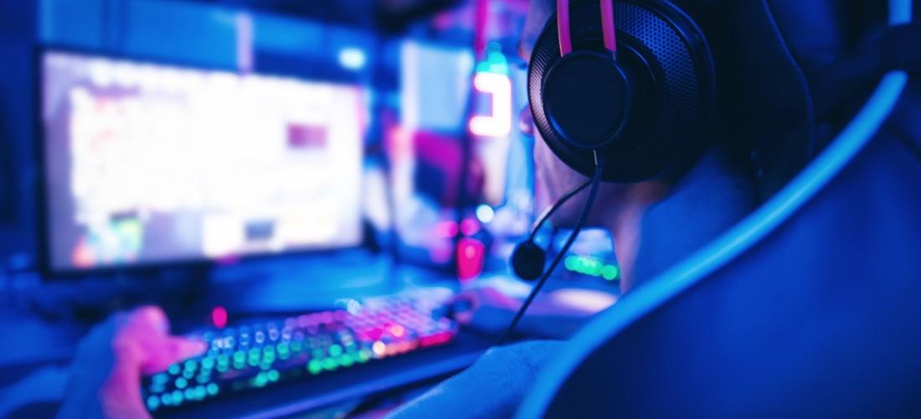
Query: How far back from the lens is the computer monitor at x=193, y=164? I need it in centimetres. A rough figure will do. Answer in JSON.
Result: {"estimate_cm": 100}
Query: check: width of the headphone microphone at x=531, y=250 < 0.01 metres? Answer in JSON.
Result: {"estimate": false}
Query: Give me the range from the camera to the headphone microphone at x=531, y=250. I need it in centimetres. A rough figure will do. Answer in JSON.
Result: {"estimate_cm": 68}
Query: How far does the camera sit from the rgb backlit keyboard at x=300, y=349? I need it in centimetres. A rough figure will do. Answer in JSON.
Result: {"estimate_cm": 73}
